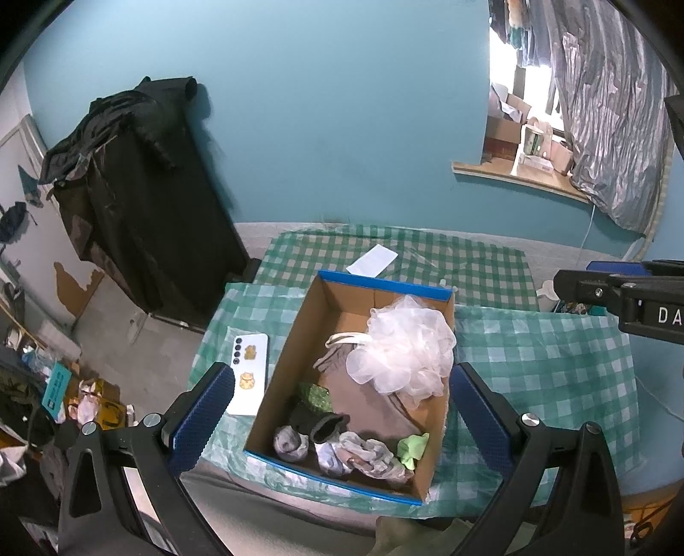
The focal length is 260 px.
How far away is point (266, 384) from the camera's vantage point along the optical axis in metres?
0.428

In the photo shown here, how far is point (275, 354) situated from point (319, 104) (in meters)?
0.774

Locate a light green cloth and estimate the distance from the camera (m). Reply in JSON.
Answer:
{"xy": [413, 445], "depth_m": 0.294}

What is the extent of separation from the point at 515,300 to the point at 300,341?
33.39 inches

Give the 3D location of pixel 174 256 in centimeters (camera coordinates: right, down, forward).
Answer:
(-65.1, -12.3, 87.7)

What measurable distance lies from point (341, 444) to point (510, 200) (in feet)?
3.279

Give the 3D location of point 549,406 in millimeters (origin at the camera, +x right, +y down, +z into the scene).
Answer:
(376, 214, 320)

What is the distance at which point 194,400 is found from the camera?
0.077 metres

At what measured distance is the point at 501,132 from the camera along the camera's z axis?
27.26 inches

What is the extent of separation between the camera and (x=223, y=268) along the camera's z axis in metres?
1.208

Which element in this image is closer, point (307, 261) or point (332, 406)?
point (332, 406)

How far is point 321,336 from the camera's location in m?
0.473

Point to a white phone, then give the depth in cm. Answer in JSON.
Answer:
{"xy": [250, 374], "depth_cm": 43.5}

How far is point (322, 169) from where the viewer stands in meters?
0.928

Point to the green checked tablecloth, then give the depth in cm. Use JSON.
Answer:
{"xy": [543, 364], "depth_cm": 37.3}

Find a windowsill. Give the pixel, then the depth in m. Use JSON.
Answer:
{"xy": [521, 180], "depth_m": 0.714}

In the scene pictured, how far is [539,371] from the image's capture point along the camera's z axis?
1.202ft

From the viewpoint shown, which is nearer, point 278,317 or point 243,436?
point 243,436

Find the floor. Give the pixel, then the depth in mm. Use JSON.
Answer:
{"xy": [148, 360], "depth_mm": 1254}

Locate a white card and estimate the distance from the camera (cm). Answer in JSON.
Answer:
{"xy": [372, 260], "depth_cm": 103.2}

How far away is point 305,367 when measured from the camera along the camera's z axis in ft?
1.406

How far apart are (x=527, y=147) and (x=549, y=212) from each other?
0.943ft

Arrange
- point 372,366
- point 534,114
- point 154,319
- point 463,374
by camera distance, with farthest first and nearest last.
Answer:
point 154,319 → point 534,114 → point 372,366 → point 463,374
